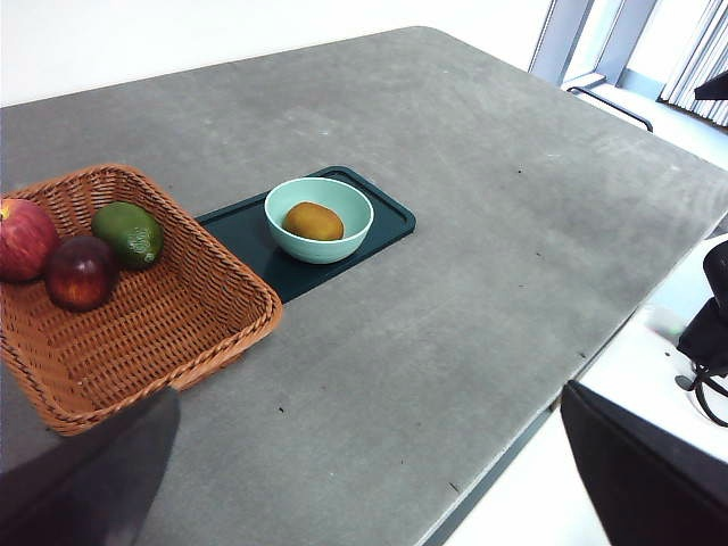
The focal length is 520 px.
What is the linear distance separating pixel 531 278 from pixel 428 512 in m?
0.33

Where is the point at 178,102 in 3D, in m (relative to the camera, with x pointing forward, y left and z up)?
(0.803, 0.301, 0.264)

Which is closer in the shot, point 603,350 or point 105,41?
point 603,350

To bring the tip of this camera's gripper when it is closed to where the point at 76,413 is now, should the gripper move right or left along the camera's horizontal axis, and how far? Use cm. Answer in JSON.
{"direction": "left", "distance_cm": 20.7}

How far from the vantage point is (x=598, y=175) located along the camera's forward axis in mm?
839

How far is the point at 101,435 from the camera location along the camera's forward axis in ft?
0.32

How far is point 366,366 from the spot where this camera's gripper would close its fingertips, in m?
0.38

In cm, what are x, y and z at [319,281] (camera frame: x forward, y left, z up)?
(57.0, 5.9, -0.9)

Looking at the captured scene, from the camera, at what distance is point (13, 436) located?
15.65 inches

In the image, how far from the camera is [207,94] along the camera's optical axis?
0.83 meters

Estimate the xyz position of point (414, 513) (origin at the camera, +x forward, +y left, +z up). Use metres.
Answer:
(0.403, -0.033, -0.187)

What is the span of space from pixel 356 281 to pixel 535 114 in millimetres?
592

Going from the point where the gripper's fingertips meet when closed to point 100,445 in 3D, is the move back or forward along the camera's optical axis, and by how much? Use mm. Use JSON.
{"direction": "back", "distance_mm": 30}

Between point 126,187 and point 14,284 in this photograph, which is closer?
point 14,284

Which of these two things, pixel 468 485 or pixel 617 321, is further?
pixel 617 321

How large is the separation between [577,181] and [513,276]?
0.28m

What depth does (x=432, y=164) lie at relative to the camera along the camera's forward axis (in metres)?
0.79

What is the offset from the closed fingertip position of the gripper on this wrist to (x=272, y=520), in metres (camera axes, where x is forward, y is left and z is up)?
(0.261, 0.075, -0.153)

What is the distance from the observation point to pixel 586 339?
1.867 ft

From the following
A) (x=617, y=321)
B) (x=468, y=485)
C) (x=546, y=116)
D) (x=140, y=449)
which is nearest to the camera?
(x=140, y=449)

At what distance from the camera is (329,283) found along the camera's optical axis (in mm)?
574

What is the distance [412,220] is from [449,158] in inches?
7.52

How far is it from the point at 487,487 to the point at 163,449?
37.4 centimetres

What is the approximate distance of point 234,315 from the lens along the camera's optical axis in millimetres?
484

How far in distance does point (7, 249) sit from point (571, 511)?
529mm

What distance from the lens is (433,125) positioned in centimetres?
88.0

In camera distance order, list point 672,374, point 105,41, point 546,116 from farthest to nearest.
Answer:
point 546,116 → point 105,41 → point 672,374
